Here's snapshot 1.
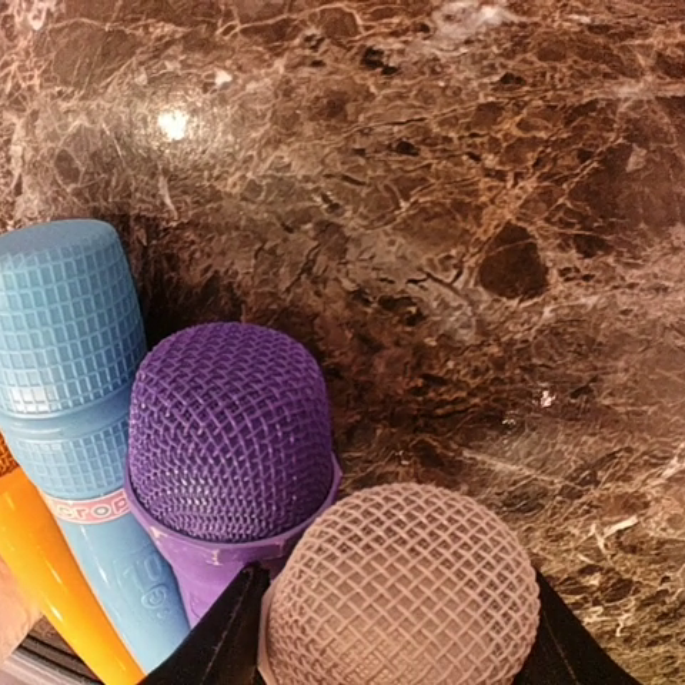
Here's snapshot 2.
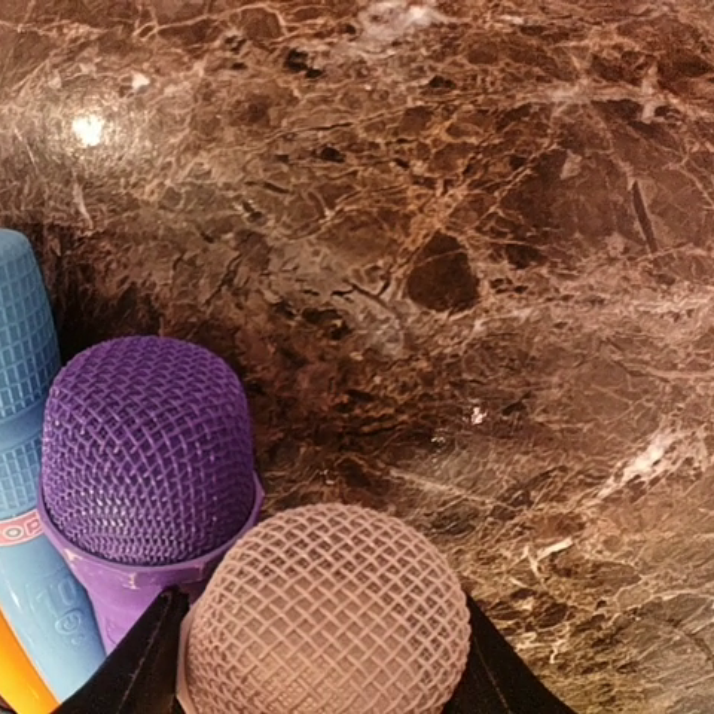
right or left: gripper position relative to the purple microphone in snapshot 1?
right

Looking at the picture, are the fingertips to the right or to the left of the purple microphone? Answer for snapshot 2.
right

